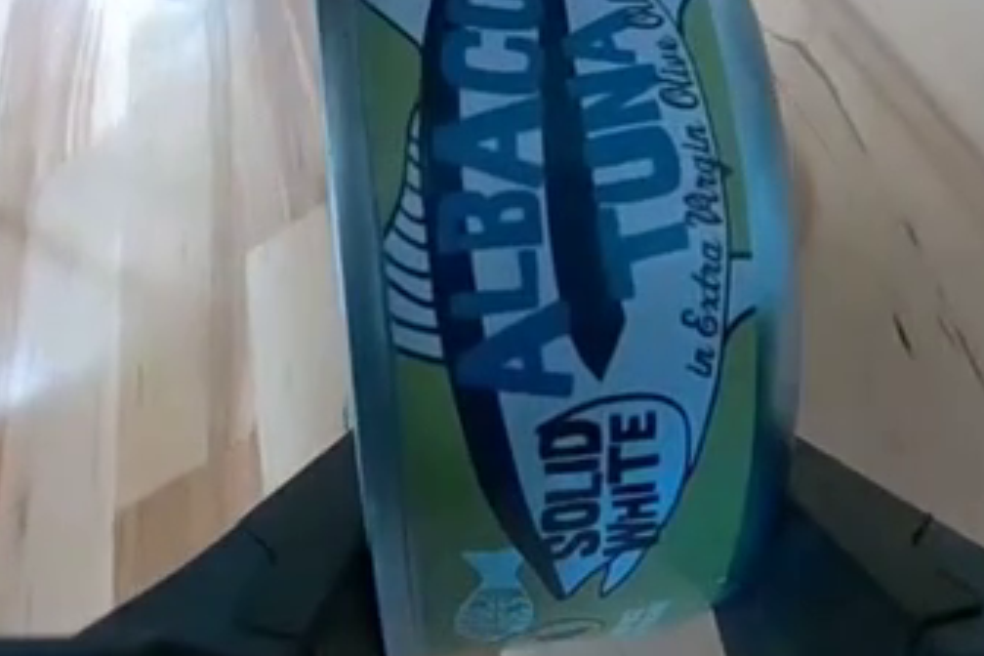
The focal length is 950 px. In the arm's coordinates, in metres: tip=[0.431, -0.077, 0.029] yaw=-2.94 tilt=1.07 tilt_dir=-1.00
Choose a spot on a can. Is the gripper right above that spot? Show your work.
Can: pixel (560, 185)
Going straight down, the gripper lands at: (691, 545)
Error right in the picture ≈ 0.025 m (as if seen from straight overhead; perspective puts the point's pixel left of the landing spot)
Error up in the picture ≈ -0.003 m
Picture right, in the arm's axes = (cos(yaw), sin(yaw)) = (cos(-2.94), sin(-2.94)) = (-0.980, -0.200)
Picture up, in the arm's axes = (-sin(yaw), cos(yaw)) = (0.200, -0.980)
Move = error right × picture right + error up × picture up = 0.025 × (-0.980, -0.200) + (-0.003) × (0.200, -0.980) = (-0.025, -0.002) m
New position = tip + move = (0.431, -0.077) + (-0.025, -0.002) = (0.406, -0.079) m
Length of the move = √((-0.025)² + (-0.002)²) = 0.025 m
Lined up (within 0.02 m)? 0.025 ≥ 0.02, so no
